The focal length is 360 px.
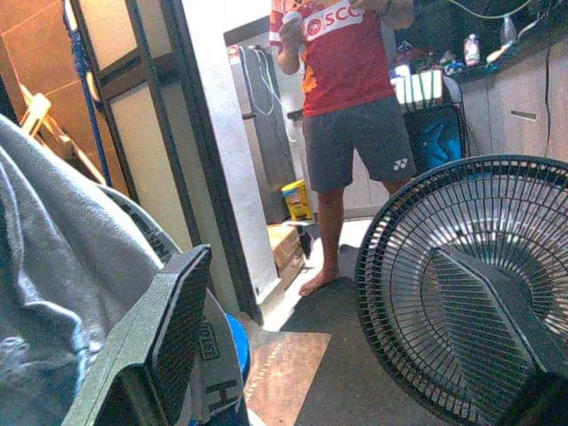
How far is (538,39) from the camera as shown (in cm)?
95.1

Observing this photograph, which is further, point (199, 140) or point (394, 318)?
point (199, 140)

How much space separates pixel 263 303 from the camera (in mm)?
1312

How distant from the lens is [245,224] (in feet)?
4.189

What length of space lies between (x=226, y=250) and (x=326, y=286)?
1.572 ft

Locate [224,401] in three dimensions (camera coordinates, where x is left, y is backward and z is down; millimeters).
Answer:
(47, -280, 152)

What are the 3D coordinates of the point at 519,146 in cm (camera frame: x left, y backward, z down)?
(-84.1, -128.9, -21.5)

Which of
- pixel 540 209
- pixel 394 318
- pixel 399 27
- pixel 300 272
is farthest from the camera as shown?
pixel 300 272

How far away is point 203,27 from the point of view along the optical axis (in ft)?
3.876

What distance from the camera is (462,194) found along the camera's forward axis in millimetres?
416

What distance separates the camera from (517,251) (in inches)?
15.33

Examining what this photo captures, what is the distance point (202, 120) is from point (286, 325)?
2.453 feet

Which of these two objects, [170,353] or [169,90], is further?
[169,90]

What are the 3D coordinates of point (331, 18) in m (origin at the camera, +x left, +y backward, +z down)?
(-0.155, -1.190, -0.623)

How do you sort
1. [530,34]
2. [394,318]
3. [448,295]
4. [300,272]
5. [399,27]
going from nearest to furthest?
[448,295] < [394,318] < [530,34] < [399,27] < [300,272]

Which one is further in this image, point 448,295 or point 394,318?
point 394,318

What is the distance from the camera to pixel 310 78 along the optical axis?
1.285 metres

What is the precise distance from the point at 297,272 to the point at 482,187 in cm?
126.8

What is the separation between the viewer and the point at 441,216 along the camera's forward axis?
0.429 meters

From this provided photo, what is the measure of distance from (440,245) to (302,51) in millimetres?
1016

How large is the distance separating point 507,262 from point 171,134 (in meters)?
0.907

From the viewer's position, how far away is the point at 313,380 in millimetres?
990

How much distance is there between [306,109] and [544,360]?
4.312ft
